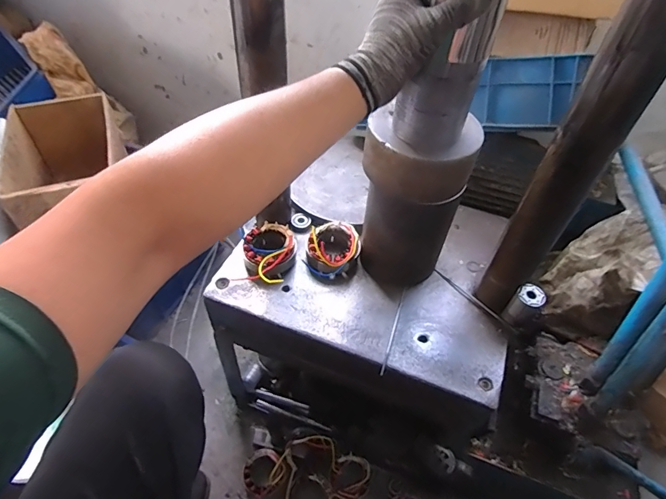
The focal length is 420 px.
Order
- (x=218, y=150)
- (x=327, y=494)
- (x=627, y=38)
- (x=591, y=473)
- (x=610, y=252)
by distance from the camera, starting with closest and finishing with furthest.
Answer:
(x=218, y=150) → (x=627, y=38) → (x=591, y=473) → (x=610, y=252) → (x=327, y=494)

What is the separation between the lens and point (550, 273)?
791 mm

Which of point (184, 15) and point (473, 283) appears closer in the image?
point (473, 283)

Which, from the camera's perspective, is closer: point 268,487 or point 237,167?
point 237,167

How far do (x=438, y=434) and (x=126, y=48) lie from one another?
54.15 inches

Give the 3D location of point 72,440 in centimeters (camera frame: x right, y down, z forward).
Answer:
(-31.9, 23.4, 51.7)

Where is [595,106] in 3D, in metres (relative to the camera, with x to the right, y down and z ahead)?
(0.259, -0.141, 0.420)

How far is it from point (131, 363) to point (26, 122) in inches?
26.55

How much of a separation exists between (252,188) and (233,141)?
4.2cm

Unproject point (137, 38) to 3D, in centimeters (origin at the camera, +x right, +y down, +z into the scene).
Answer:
(-59.2, -64.0, 128.3)

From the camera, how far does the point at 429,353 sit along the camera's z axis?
0.618 meters

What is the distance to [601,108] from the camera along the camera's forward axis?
0.419m

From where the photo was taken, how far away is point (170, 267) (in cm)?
32.3

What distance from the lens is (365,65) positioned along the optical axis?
1.325ft

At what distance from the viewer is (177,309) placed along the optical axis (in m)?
1.138

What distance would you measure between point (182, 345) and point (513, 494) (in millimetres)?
807

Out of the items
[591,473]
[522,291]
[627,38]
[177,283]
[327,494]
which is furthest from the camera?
[177,283]

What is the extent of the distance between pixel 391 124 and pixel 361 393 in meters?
0.504

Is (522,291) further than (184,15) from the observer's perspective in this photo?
No

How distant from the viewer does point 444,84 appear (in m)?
0.463

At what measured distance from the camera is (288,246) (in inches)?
26.75

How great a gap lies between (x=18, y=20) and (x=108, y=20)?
28.9 cm

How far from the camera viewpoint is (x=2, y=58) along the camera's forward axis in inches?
49.26
